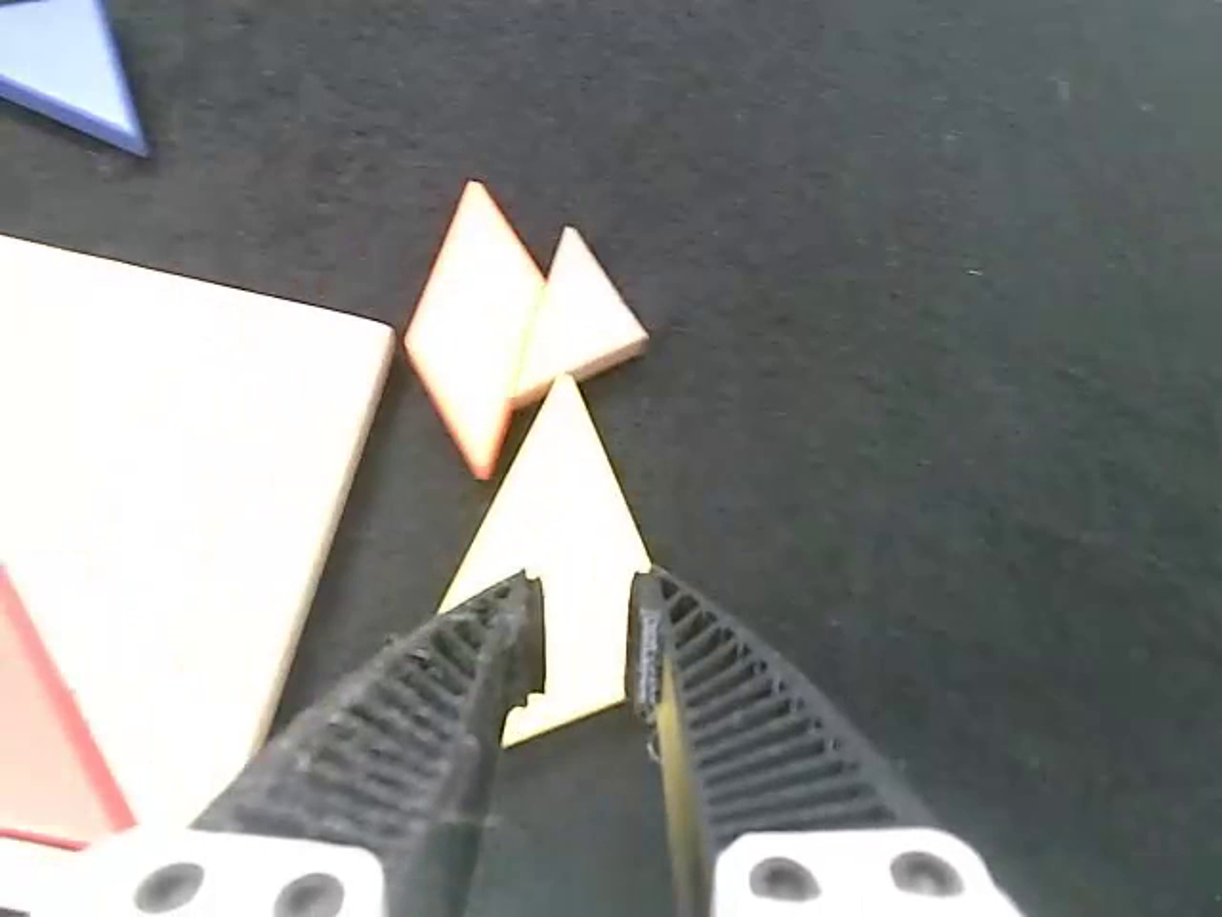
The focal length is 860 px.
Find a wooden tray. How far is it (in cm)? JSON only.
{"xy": [155, 480], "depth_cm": 17.1}
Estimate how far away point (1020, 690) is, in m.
0.178
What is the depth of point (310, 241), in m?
0.196
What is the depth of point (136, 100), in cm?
20.5
